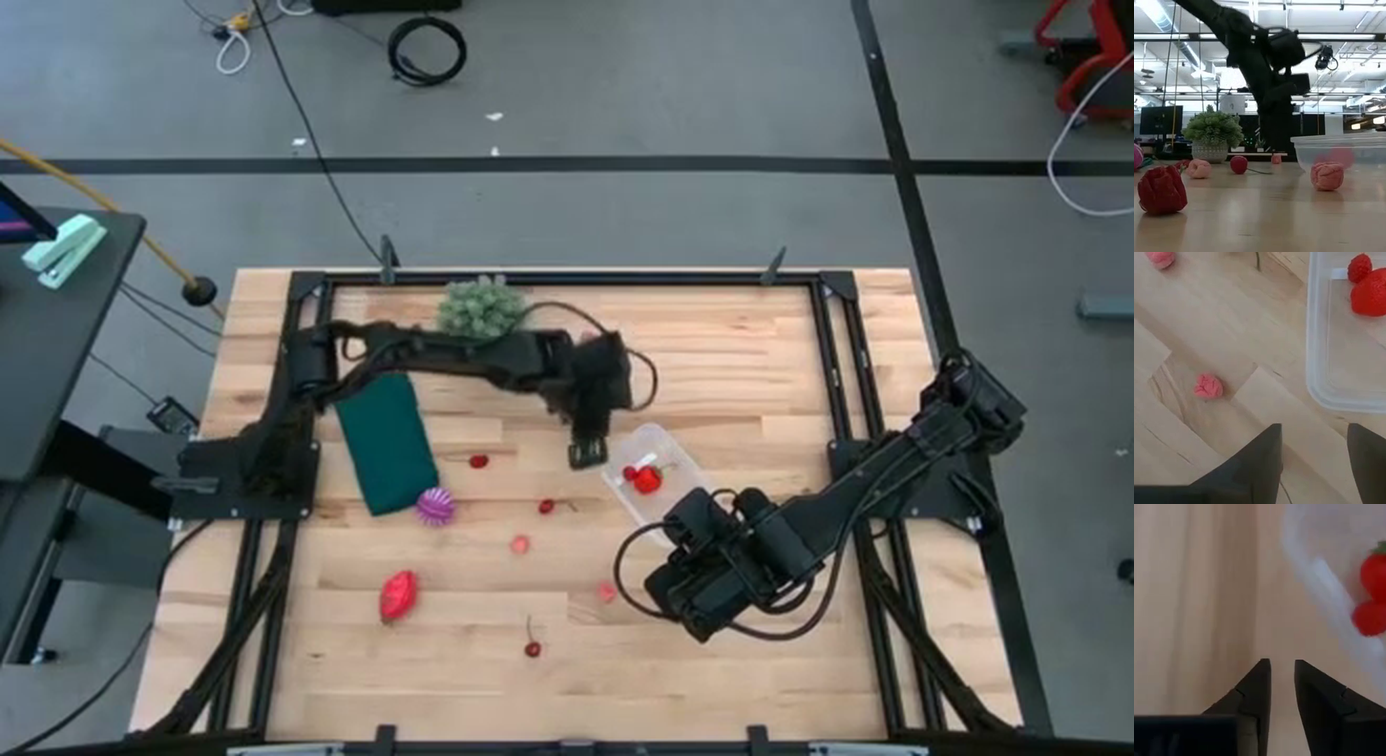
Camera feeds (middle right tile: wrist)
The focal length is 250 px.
Operator: What's the along-axis gap between the gripper tips and the red toy strawberry near 1375,293 (centimeters)?
Robot: About 12.9 cm.
Operator: In which lateral direction, left or right, does the red toy strawberry near 1375,293 sit relative to the gripper?
Robot: Right.
Operator: Per the end effector's camera, does it need to go up or down to point at the red toy strawberry near 1375,293?
Robot: Up.
